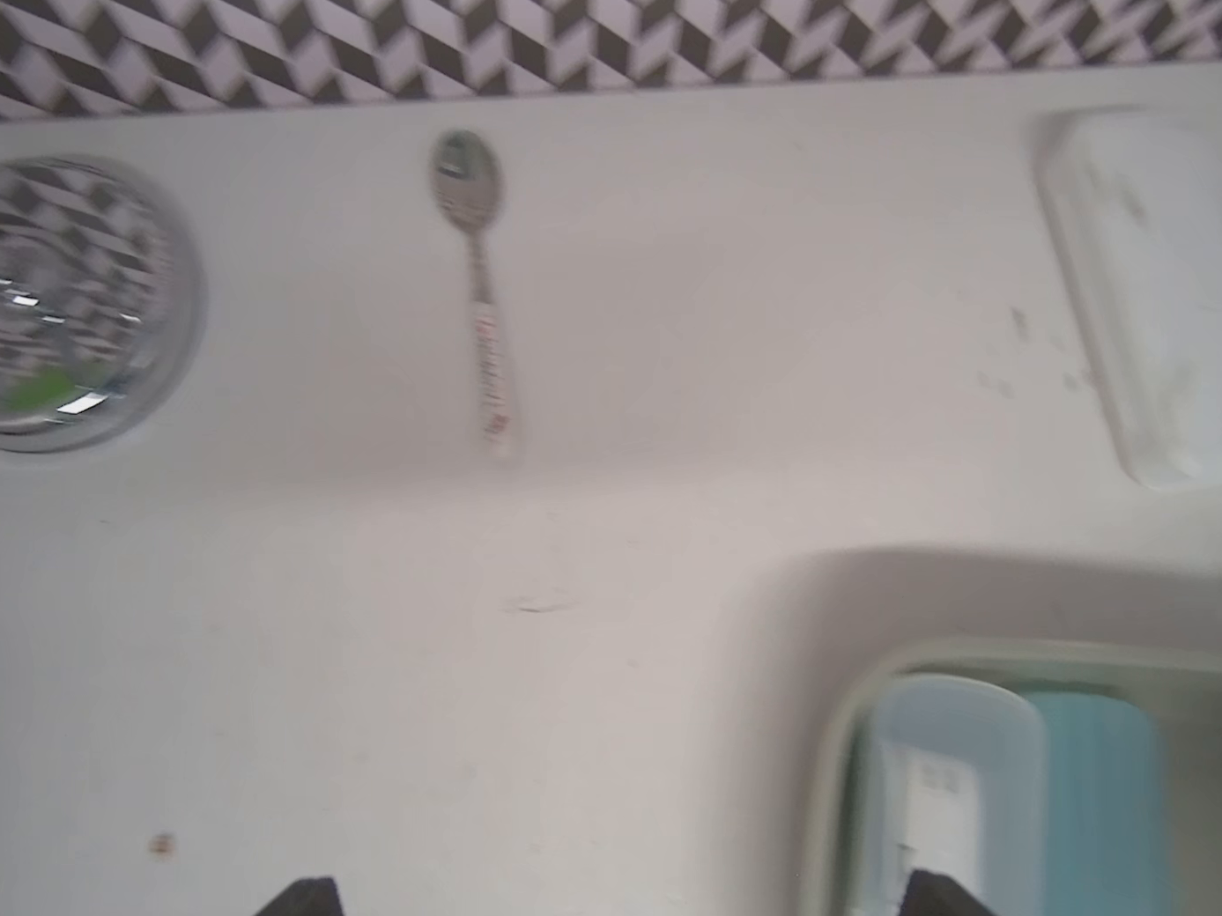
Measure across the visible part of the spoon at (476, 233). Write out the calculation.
Real span ≈ 16.8 cm
Opposite edges: (455, 131), (513, 414)
Span in pixels = √((513 − 455)² + (414 − 131)²) = 289 px
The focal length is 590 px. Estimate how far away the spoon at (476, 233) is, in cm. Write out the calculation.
Depth = focal length × real span ÷ span in pixels = 590 × 16.8 ÷ 289 = 34.3 cm
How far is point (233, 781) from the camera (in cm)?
28.2
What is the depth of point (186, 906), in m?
0.272
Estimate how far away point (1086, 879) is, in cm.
26.4
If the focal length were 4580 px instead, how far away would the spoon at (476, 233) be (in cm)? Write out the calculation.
Depth = focal length × real span ÷ span in pixels = 4580 × 16.8 ÷ 289 = 266.2 cm
